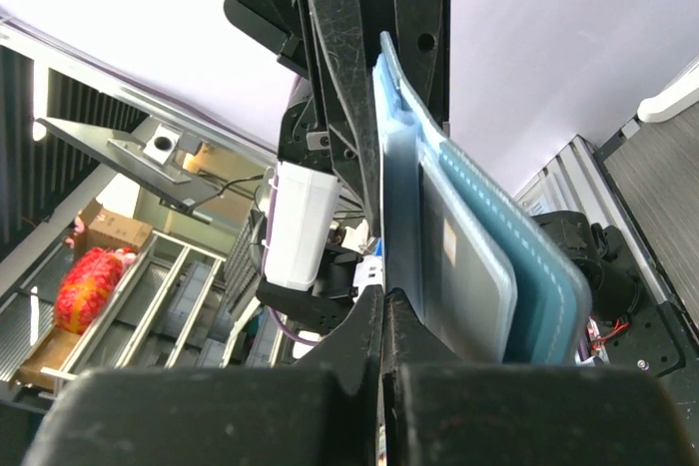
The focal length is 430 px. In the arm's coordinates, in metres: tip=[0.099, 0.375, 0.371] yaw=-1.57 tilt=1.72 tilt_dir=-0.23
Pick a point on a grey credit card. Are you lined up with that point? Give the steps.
Grey credit card: pixel (468, 271)
Going straight down, the gripper lands: right of the picture
Error right in the picture ≈ 0.041 m (measured parallel to the ground, though from here the point appears left of the landing spot)
Error up in the picture ≈ -0.031 m
Picture right, in the arm's axes = (cos(yaw), sin(yaw)) = (cos(-1.57), sin(-1.57)) = (0.001, -1.000)
Picture up, in the arm's axes = (-sin(yaw), cos(yaw)) = (1.000, 0.001)
Move = error right × picture right + error up × picture up = 0.041 × (0.001, -1.000) + (-0.031) × (1.000, 0.001) = (-0.031, -0.041) m
Target = tip + move = (0.099, 0.375) + (-0.031, -0.041) = (0.068, 0.334) m
Length of the move = √((-0.031)² + (-0.041)²) = 0.051 m
Lined up (within 0.02 m)? 0.051 ≥ 0.02, so no
